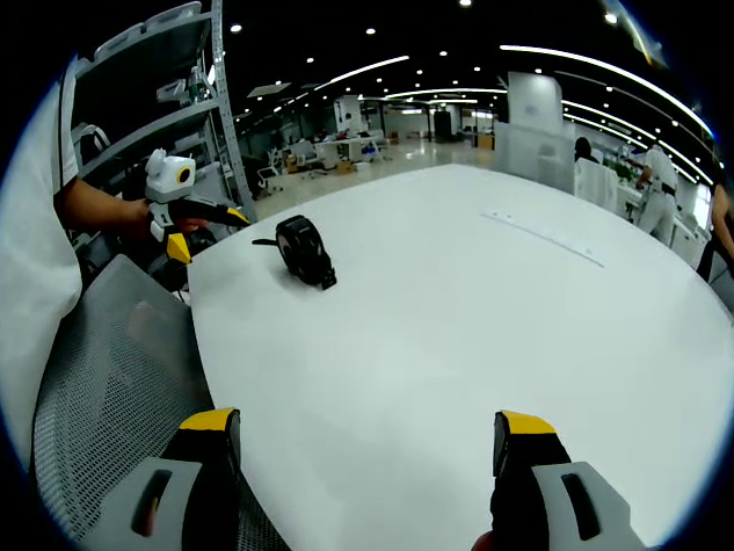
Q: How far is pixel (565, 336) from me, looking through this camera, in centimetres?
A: 19 centimetres
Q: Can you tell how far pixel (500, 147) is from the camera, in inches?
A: 38 inches
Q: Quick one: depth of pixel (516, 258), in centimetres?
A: 31 centimetres
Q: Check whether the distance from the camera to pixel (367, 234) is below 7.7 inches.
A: No
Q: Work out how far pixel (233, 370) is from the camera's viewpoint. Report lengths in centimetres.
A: 22 centimetres
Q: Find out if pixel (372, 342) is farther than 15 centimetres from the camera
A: Yes
